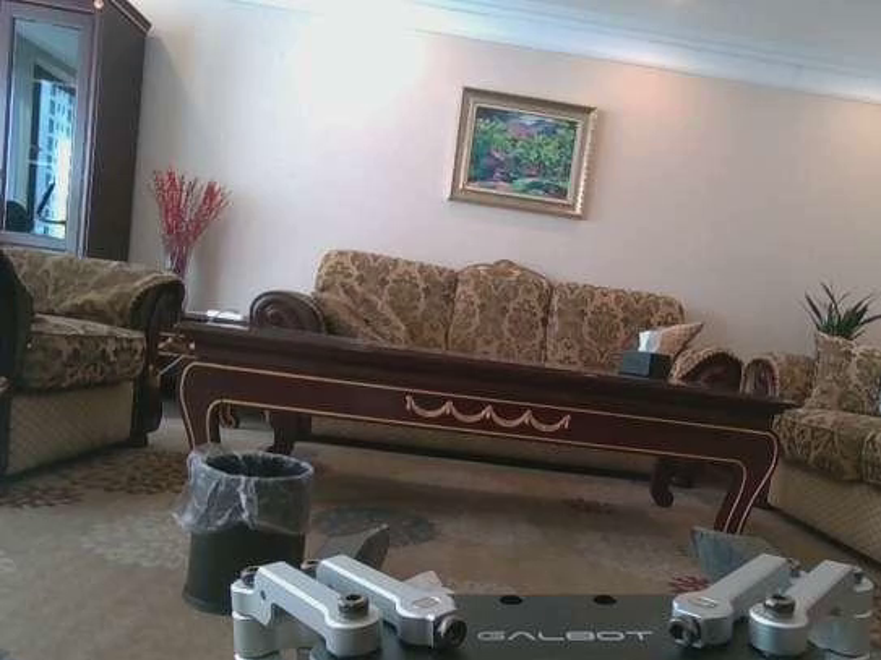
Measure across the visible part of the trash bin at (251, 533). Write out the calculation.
Actual span ≈ 22.9 cm
Edge pixels: (182, 525), (304, 540)
Span in pixels = √((304 − 182)² + (540 − 525)²) = 123 px
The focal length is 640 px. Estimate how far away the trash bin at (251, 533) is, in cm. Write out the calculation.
Depth = focal length × actual span / span in pixels = 640 × 22.9 / 123 = 119.2 cm
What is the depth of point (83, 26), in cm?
316.8
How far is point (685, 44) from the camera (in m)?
3.771
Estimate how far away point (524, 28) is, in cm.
370.7
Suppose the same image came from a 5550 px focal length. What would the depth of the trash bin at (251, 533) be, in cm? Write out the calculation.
Depth = focal length × actual span / span in pixels = 5550 × 22.9 / 123 = 1033.3 cm
